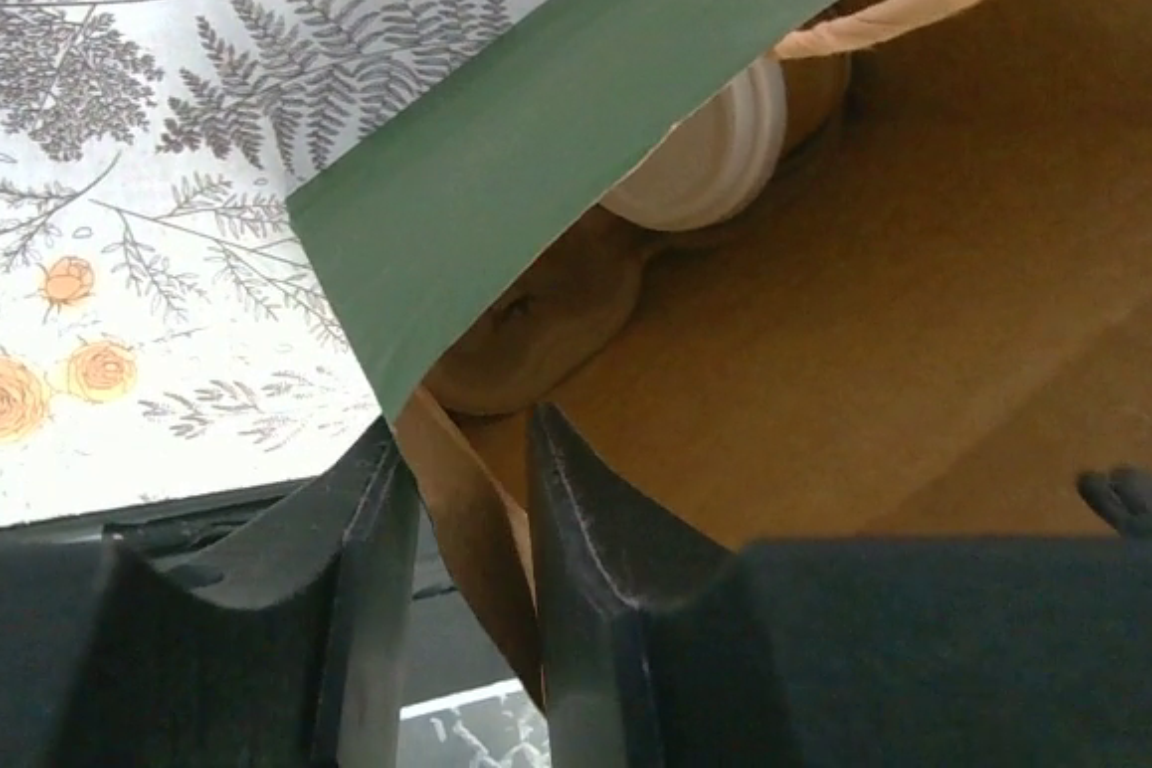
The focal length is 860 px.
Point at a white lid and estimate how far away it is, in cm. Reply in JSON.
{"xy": [699, 180], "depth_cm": 29.7}
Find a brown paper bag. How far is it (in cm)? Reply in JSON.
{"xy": [1027, 309], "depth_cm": 23.7}
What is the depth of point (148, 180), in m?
0.34
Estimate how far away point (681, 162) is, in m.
0.30
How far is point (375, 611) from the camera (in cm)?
7.9
